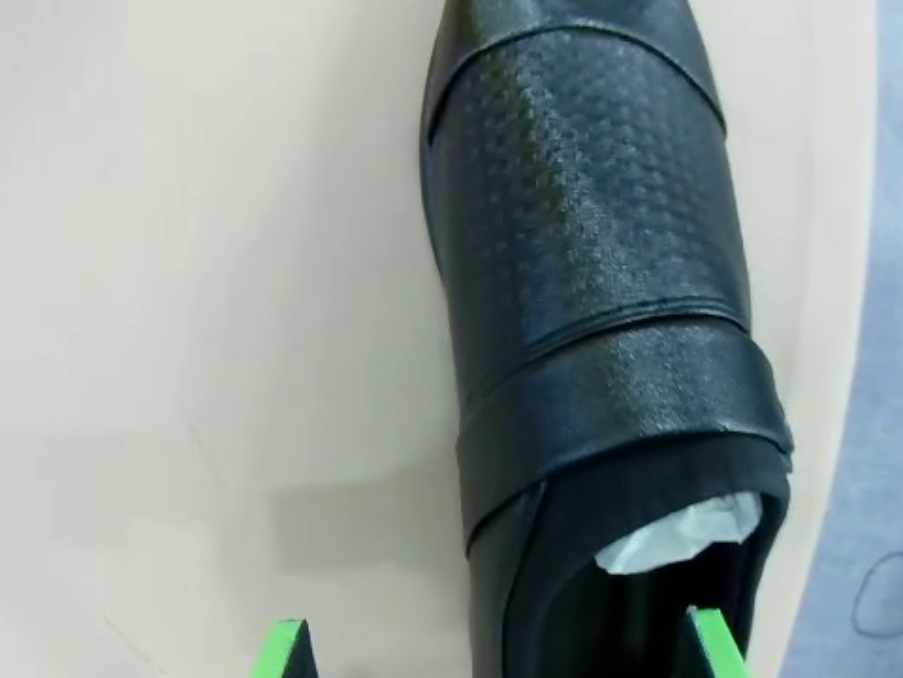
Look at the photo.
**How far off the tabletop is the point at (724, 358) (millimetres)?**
It's 89 millimetres up.

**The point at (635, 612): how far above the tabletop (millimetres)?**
It's 67 millimetres up.

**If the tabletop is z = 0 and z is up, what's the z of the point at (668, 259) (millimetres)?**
It's 74 millimetres up.

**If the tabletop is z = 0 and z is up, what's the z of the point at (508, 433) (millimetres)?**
Its height is 75 millimetres.

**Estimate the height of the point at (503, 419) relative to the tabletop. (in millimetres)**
It's 72 millimetres up.

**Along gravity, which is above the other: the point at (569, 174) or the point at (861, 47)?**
The point at (569, 174) is higher.

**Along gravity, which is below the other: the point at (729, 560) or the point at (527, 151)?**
It's the point at (527, 151).

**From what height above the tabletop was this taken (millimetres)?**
The camera is at 199 millimetres.

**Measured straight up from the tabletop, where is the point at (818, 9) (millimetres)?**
It's 0 millimetres up.

